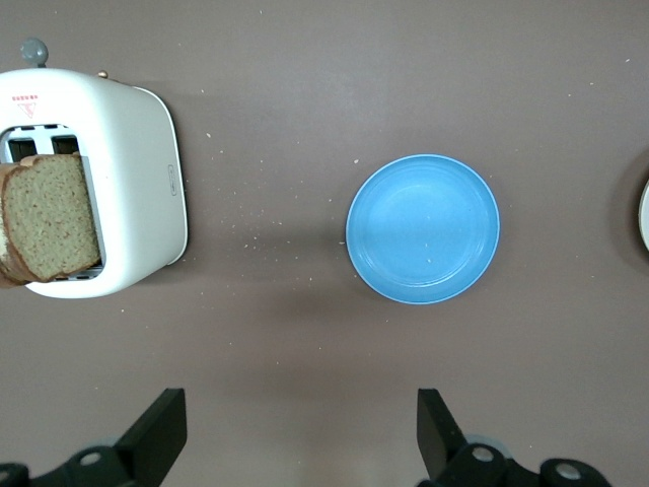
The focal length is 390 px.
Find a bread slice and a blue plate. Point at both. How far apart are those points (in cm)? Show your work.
Bread slice: at (48, 235), depth ≈ 33.9 cm
Blue plate: at (422, 220), depth ≈ 52.4 cm
Gap across the image ≈ 37.0 cm
Depth gap = 52.4 - 33.9 = 18.5 cm
Straight-line distance = sqrt(gap across the image^2 + depth gap^2) = sqrt(37.0^2 + 18.5^2) = 41.4 cm
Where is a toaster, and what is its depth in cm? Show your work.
Location: (55, 111)
Edge pixels: (76, 72), (109, 293)
Apparent span = sqrt((109 - 76)^2 + (293 - 72)^2) = 223 px
Real span ≈ 21.1 cm
Depth = focal length * real span / apparent span = 390 * 21.1 / 223 = 36.9 cm
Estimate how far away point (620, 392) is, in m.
0.580
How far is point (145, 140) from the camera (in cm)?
42.4
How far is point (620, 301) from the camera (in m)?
0.547
